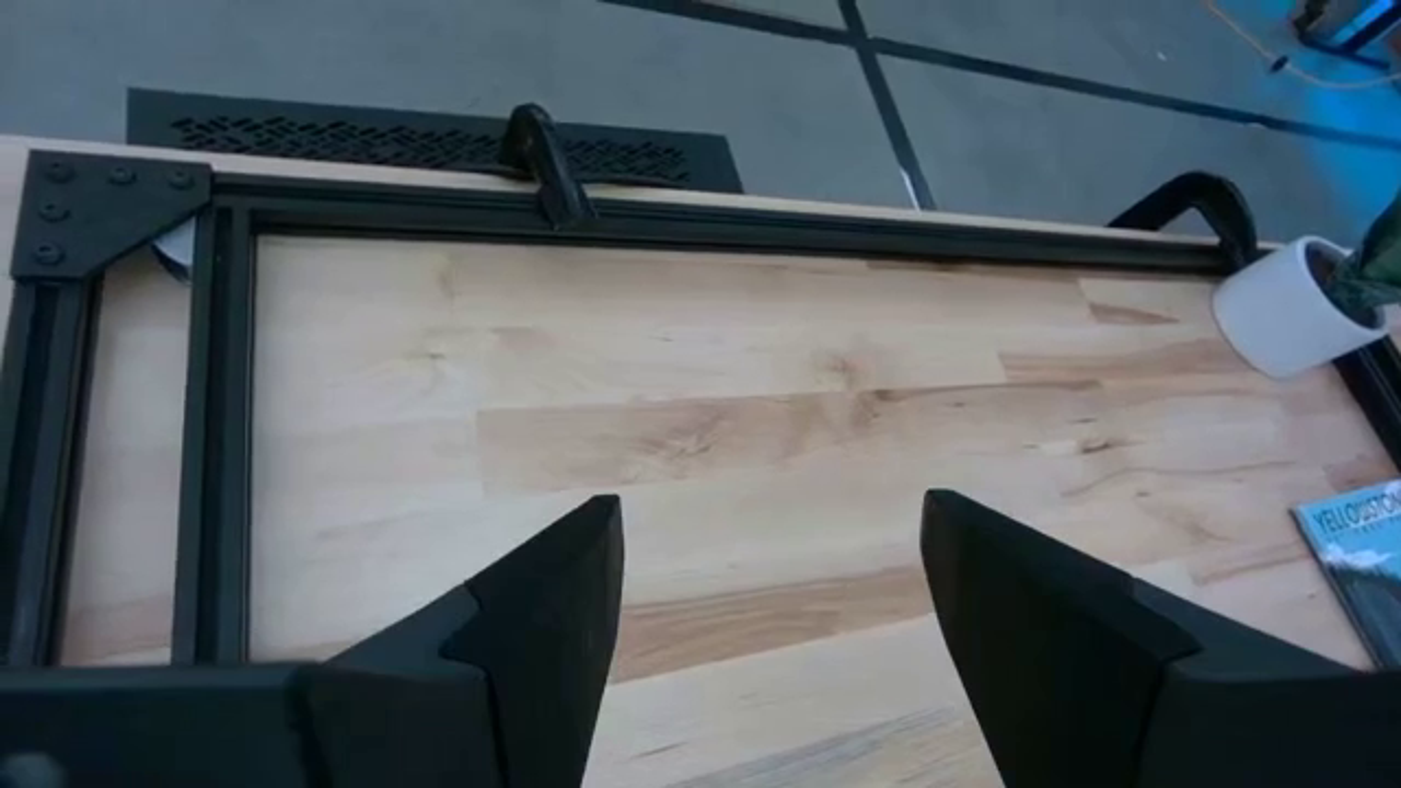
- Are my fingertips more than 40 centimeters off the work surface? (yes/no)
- no
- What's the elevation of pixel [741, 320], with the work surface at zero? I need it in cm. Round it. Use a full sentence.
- Relative to the work surface, the height of pixel [741, 320] is 0 centimeters.
